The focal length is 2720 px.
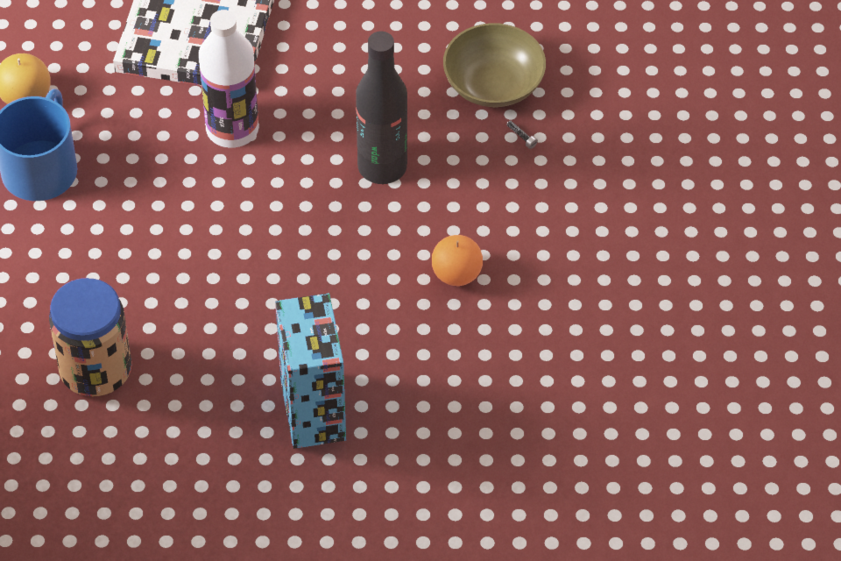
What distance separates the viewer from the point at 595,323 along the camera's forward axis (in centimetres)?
315.7

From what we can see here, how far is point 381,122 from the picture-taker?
3.173m

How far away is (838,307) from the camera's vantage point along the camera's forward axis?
317.1 cm

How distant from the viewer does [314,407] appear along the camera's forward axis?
299.4 cm

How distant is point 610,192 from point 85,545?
770mm

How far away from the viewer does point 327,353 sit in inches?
115.65

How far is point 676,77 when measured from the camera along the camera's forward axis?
336.9 cm

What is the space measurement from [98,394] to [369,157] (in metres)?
0.437

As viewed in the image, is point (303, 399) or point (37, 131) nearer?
point (303, 399)

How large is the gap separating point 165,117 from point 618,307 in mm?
611

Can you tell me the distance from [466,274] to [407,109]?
0.936 feet

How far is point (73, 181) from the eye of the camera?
3.271 metres

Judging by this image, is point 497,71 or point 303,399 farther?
point 497,71

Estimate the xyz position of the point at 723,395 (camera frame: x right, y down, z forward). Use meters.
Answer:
(0.346, 0.132, 3.100)

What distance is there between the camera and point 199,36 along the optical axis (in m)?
3.374

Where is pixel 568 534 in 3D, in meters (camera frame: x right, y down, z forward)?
(0.164, 0.280, 2.996)

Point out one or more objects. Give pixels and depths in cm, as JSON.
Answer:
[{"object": "jar", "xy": [90, 337], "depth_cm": 299.8}, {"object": "bottle", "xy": [229, 83], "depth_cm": 320.2}]
